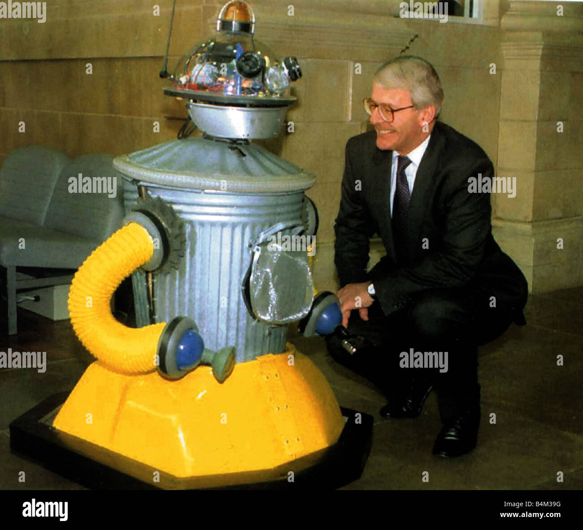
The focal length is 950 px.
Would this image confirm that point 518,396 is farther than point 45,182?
No

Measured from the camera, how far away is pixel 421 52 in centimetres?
638

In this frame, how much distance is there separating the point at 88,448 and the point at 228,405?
0.54 m

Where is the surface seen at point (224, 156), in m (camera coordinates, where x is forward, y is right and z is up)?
(3.45, -0.24, 0.39)

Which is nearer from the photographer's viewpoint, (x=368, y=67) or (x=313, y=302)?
(x=313, y=302)

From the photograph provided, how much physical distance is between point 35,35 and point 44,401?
4.04 m

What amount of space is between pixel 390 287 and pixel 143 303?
3.26 ft

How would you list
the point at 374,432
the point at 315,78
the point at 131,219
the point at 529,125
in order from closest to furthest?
the point at 131,219, the point at 374,432, the point at 315,78, the point at 529,125

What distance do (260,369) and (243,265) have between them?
1.30 ft

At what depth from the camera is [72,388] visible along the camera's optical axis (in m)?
4.56

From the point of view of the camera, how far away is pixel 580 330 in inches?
230

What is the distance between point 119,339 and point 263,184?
743mm

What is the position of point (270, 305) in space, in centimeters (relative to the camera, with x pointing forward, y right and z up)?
(342, -8, -15)

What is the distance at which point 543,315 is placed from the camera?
620cm

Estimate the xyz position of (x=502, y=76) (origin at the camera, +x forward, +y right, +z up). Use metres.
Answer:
(6.96, 1.54, 1.38)

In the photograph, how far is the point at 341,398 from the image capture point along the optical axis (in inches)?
179

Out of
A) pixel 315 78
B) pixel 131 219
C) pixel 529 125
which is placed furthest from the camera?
pixel 529 125

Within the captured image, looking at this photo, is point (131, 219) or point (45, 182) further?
point (45, 182)

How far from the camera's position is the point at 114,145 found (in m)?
6.43

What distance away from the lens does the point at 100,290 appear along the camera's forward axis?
3.33 meters

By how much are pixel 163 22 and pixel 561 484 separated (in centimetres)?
362

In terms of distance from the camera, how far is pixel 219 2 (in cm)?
545

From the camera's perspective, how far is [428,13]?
663cm
